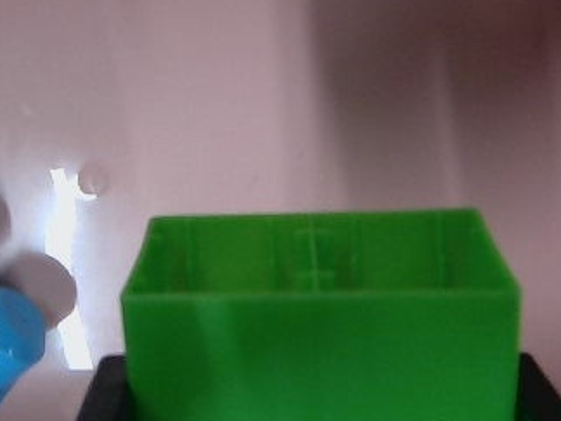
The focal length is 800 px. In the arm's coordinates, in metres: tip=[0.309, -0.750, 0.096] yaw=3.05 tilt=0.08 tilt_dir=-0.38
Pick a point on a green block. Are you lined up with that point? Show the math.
Green block: at (314, 350)
Going straight down, the gripper lands at: (315, 396)
Gap right in the picture ~ 0.000 m
Gap up in the picture ~ 0.020 m
Picture right, in the arm's axes = (cos(yaw), sin(yaw)) = (cos(3.05), sin(3.05)) = (-0.996, 0.091)
Picture up, in the arm's axes = (-sin(yaw), cos(yaw)) = (-0.091, -0.996)
Move = gap right * picture right + gap up * picture up = 0.000 * (-0.996, 0.091) + 0.020 * (-0.091, -0.996) = (-0.002, -0.020) m
Goal = tip + move = (0.309, -0.750) + (-0.002, -0.020) = (0.307, -0.770) m
Distance to move = sqrt((-0.002)**2 + (-0.020)**2) = 0.02010 m
Lined up (within 0.02 m)? 0.02010 >= 0.02, so no
